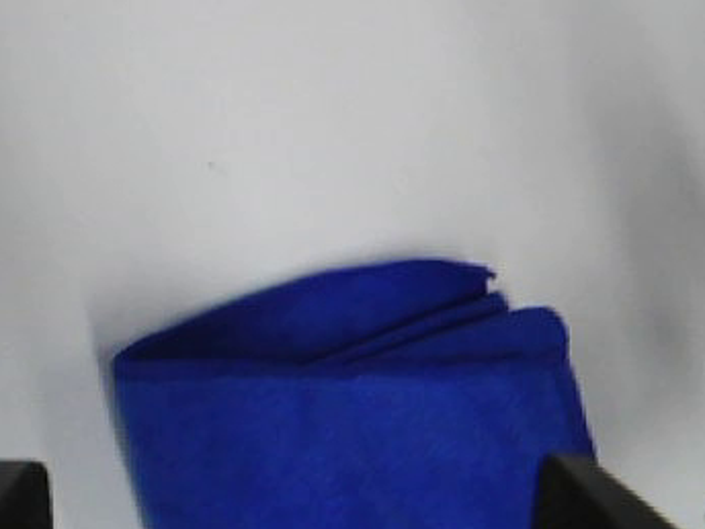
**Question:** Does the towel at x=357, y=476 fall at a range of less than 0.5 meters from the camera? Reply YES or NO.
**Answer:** YES

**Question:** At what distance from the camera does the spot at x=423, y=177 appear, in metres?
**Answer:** 0.404

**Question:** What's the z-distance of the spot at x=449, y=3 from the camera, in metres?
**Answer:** 0.425

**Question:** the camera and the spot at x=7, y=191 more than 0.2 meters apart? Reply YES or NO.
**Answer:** YES

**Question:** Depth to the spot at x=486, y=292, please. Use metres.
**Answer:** 0.402

